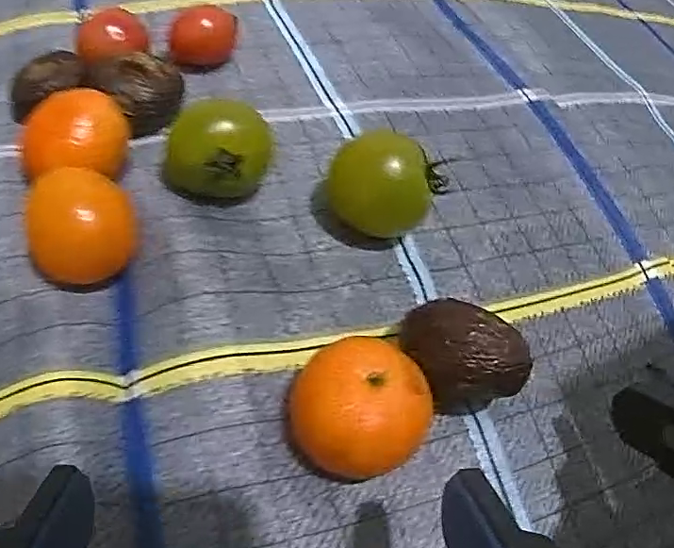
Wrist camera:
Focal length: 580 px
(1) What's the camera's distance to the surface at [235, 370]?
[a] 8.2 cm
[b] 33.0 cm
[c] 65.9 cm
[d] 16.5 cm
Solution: [d]
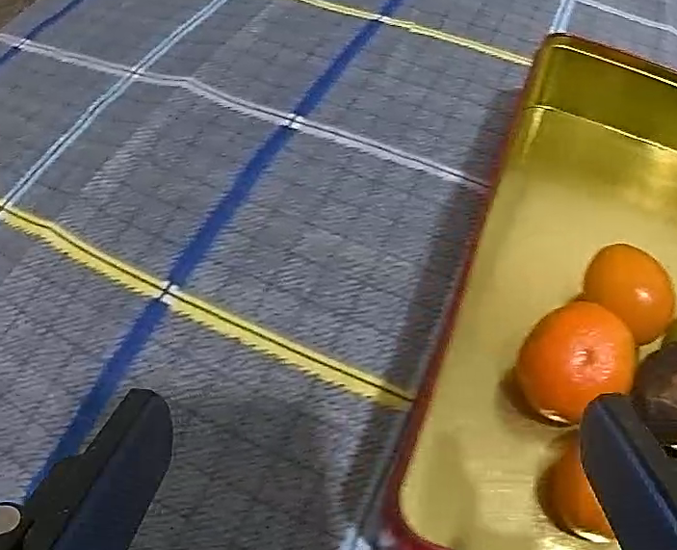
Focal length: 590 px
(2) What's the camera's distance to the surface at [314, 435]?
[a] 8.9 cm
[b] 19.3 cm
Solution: [b]
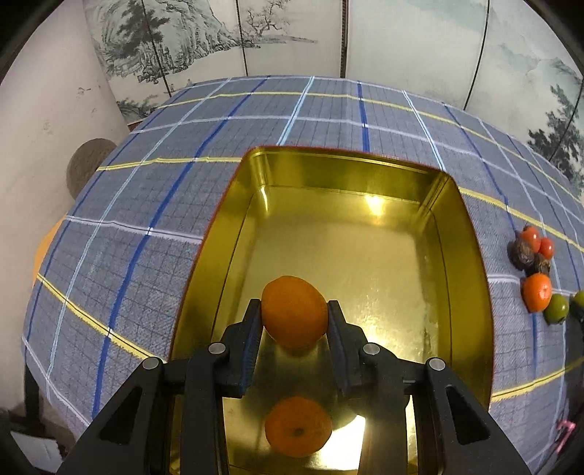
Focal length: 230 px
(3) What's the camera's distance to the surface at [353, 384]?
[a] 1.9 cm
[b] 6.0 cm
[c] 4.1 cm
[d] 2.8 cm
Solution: [b]
